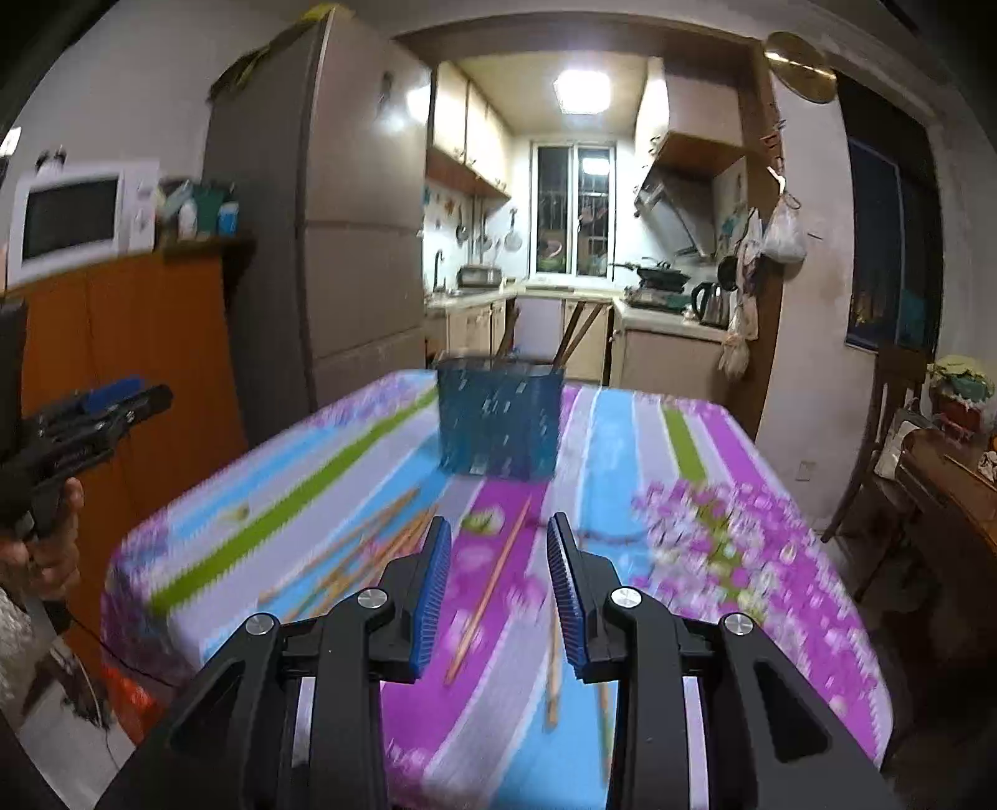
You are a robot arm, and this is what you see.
Can the hand, opened 30 cm, get around the blue perforated utensil holder at (x=500, y=409)? Format: JSON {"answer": true}
Work out which of the brown wooden chopstick at (x=506, y=549) and the tall fridge at (x=319, y=141) is closer to the camera. Format: JSON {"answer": "brown wooden chopstick"}
How far is the blue perforated utensil holder at (x=500, y=409) away from the brown wooden chopstick at (x=506, y=549) in centimetres? Format: JSON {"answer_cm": 16.2}
